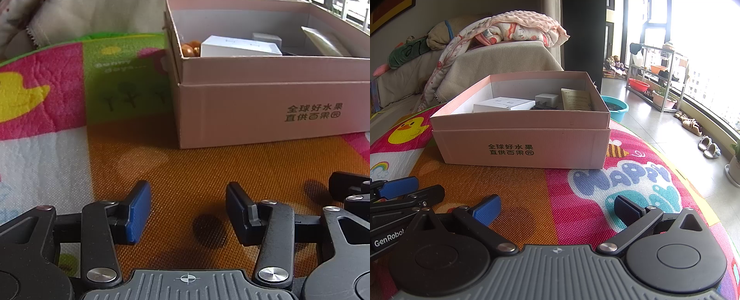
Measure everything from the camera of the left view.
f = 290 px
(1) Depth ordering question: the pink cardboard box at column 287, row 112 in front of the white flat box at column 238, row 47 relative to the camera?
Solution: yes
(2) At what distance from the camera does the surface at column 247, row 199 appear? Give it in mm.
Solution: 117 mm
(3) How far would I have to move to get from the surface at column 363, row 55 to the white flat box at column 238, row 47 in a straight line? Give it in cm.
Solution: 13.6 cm
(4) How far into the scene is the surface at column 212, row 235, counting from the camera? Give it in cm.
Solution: 15.2 cm
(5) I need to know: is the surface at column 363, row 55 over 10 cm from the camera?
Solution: yes
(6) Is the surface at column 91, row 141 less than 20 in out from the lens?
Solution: yes
